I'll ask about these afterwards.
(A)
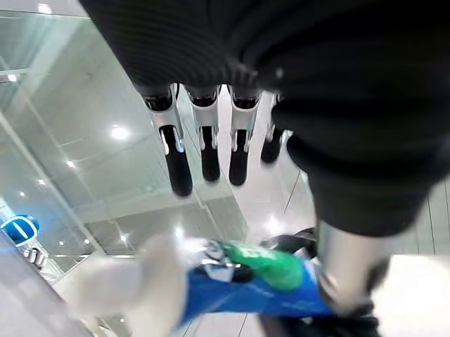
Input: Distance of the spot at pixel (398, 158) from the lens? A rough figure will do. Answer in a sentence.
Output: It's roughly 59 mm from the lens.
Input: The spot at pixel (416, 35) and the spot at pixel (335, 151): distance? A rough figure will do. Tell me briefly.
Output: Roughly 28 mm in a straight line.
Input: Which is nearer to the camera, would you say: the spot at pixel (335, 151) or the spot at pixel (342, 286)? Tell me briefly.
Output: The spot at pixel (335, 151).
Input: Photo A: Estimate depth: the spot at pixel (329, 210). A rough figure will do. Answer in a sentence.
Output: It's roughly 88 mm from the lens.
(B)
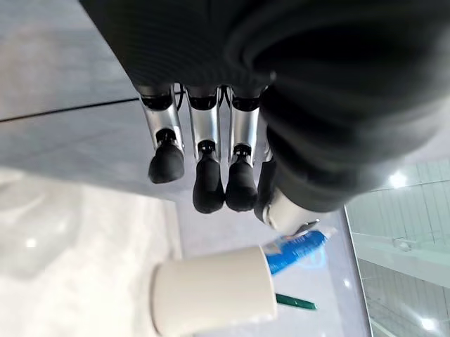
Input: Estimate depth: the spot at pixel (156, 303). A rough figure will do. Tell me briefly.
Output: 243 mm, roughly.
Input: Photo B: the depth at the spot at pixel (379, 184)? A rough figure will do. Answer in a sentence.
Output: Its depth is about 67 mm.
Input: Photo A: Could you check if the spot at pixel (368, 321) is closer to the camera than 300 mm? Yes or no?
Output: yes
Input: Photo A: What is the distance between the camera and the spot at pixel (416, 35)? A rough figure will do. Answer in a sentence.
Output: The camera is 39 mm from the spot at pixel (416, 35).
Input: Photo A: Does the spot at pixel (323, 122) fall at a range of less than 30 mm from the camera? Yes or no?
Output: no
